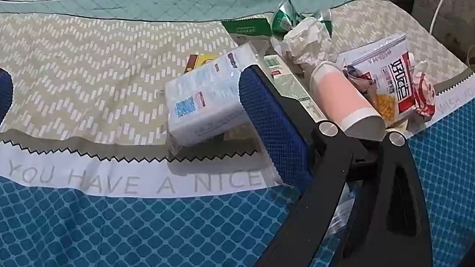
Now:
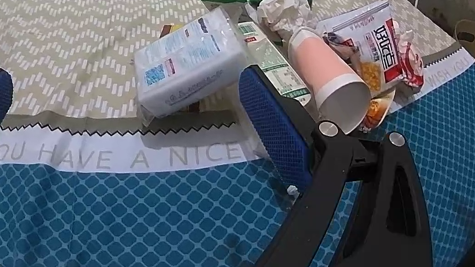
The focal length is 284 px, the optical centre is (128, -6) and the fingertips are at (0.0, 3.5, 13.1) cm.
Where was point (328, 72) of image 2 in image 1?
[347, 106]
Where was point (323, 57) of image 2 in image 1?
[343, 91]
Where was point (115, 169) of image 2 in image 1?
[142, 194]
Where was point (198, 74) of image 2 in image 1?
[227, 108]
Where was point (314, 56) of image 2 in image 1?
[335, 91]
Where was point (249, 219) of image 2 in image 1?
[266, 241]
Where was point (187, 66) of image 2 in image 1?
[217, 100]
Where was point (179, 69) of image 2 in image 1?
[209, 102]
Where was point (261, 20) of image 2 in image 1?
[285, 53]
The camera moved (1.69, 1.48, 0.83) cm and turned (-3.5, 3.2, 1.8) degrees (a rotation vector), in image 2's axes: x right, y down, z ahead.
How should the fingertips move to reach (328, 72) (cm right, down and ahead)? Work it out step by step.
In image 1: (347, 106)
Lens distortion: too large to triangulate
Estimated depth ≈ 16.6 cm
Right of the camera ≈ 14.8 cm
Down from the camera ≈ 5.8 cm
From the fingertips = (right, down, depth) − fingertips = (14.8, 5.8, 16.6) − (0.0, 3.5, 13.1) = (14.8, 2.3, 3.5) cm
Between the fingers? no
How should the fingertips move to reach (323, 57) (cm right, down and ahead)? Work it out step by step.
In image 1: (343, 91)
Lens distortion: too large to triangulate
Estimated depth ≈ 18.3 cm
Right of the camera ≈ 15.5 cm
Down from the camera ≈ 5.0 cm
From the fingertips = (right, down, depth) − fingertips = (15.5, 5.0, 18.3) − (0.0, 3.5, 13.1) = (15.5, 1.5, 5.2) cm
Between the fingers? no
